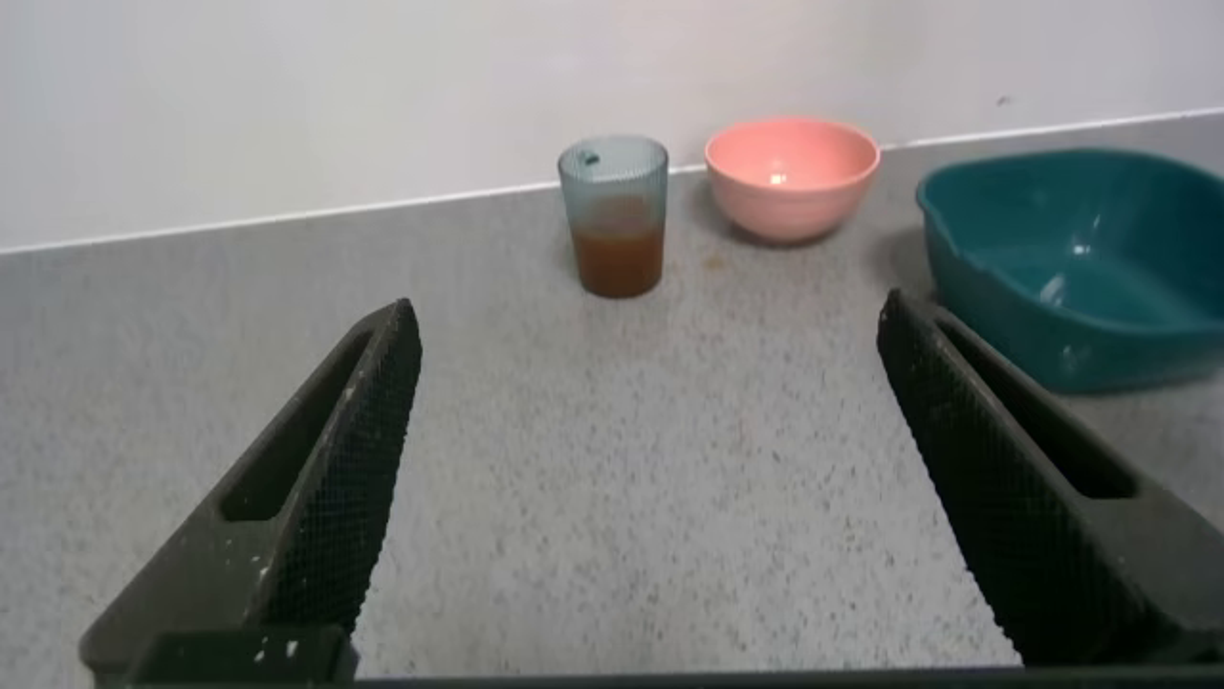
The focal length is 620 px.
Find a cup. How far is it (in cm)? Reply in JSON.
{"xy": [614, 215], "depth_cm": 45.5}
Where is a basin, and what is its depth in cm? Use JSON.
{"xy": [1073, 259], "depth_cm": 49.1}
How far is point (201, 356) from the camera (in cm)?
50.1
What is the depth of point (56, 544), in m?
0.370
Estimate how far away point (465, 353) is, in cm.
47.9
